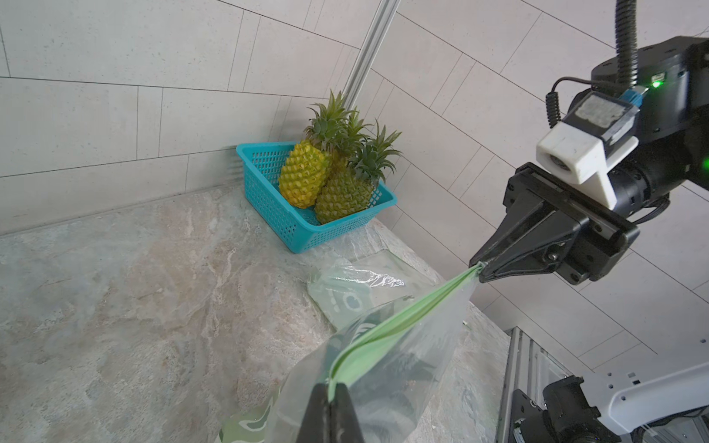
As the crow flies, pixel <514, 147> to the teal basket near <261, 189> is 578 millimetres.
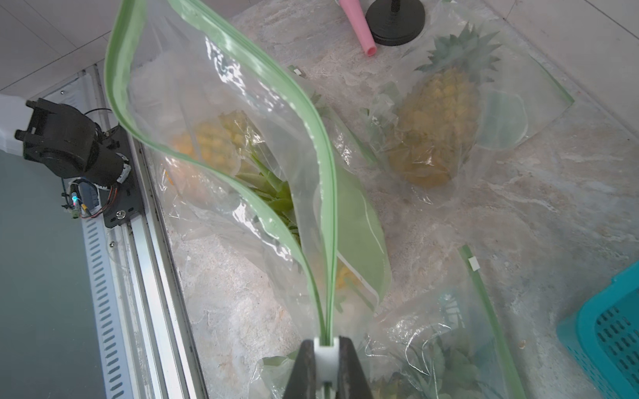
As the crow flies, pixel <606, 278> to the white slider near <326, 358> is 451 millimetres.
